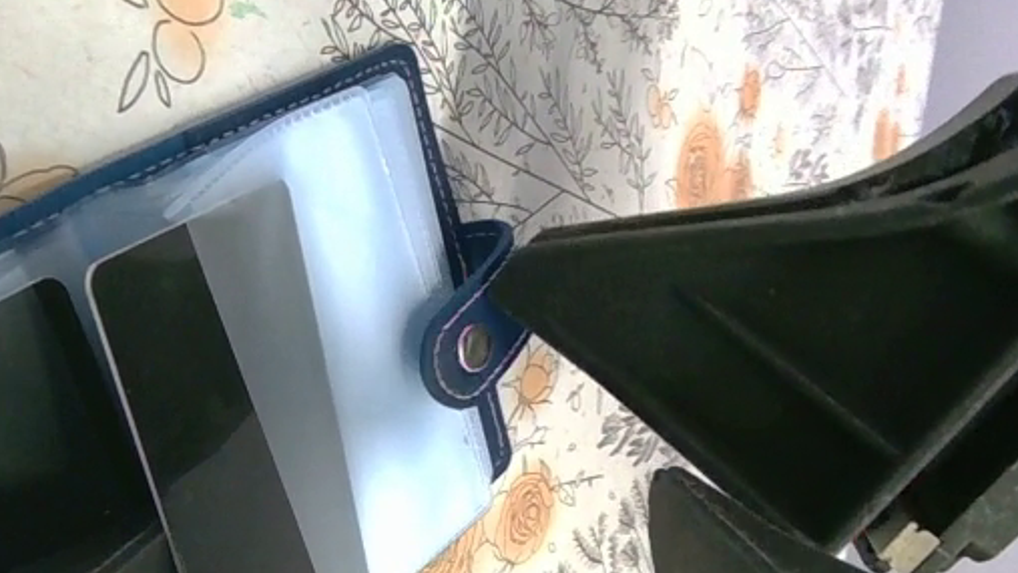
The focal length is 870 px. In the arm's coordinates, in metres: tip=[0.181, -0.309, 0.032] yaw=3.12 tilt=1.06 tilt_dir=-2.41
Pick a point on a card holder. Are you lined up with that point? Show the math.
Card holder: at (276, 212)
Where the gripper would land if lowered straight down: (356, 460)
Gap right in the picture ≈ -0.016 m
Gap up in the picture ≈ 0.047 m
Picture right, in the arm's axes = (cos(yaw), sin(yaw)) = (cos(3.12), sin(3.12)) = (-1.000, 0.022)
Picture up, in the arm's axes = (-sin(yaw), cos(yaw)) = (-0.022, -1.000)
Move = gap right * picture right + gap up * picture up = -0.016 * (-1.000, 0.022) + 0.047 * (-0.022, -1.000) = (0.015, -0.047) m
Target = tip + move = (0.181, -0.309) + (0.015, -0.047) = (0.196, -0.356) m
Distance to move = sqrt(0.015^2 + (-0.047)^2) = 0.049 m
Lined up (within 0.02 m)? 0.049 >= 0.02, so no
